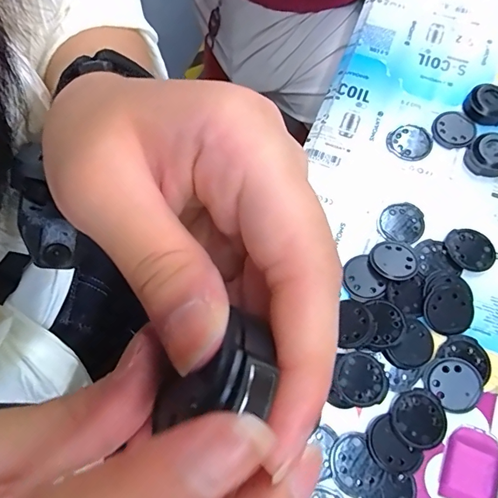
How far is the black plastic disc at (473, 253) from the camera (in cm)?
26.6
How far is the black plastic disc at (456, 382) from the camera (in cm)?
23.9
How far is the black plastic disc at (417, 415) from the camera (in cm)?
23.2
